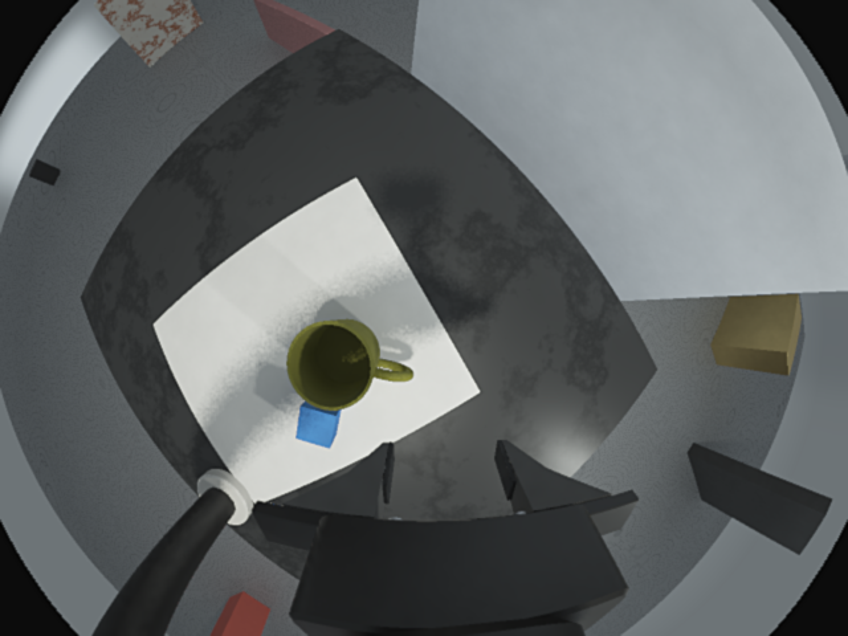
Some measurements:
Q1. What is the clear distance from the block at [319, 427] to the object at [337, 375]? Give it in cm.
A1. 2.5

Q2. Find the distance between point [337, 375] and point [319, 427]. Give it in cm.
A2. 6.3

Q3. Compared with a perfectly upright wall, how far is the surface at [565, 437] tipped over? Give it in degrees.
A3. 90

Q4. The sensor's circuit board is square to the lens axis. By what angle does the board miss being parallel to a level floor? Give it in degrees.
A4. 6

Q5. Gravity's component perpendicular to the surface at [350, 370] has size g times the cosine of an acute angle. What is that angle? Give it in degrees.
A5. 0

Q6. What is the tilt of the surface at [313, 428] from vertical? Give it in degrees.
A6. 90

